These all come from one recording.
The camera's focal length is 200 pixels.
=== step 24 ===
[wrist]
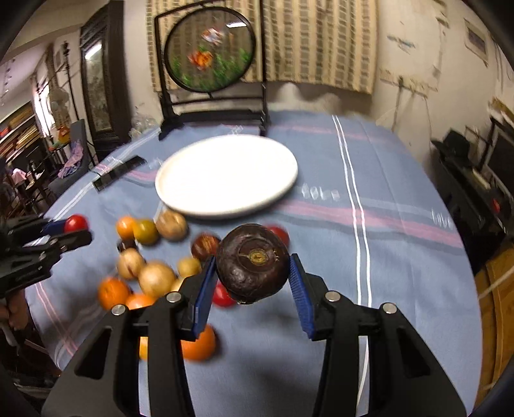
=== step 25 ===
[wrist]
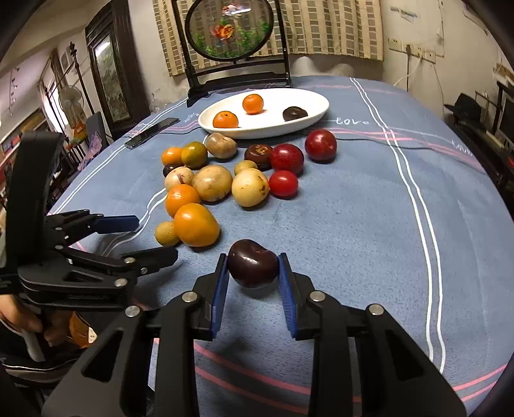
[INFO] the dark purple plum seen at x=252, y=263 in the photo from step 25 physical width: 1.2 inches
